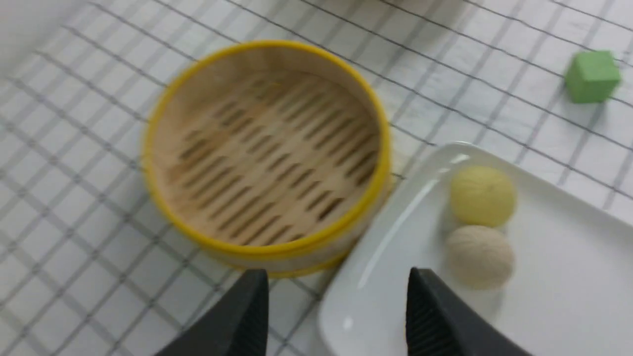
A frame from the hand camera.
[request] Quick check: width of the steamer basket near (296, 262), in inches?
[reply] approximately 9.1 inches
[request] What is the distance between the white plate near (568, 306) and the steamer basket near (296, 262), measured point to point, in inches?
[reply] approximately 8.6 inches
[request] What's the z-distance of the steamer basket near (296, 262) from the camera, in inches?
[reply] approximately 14.5 inches
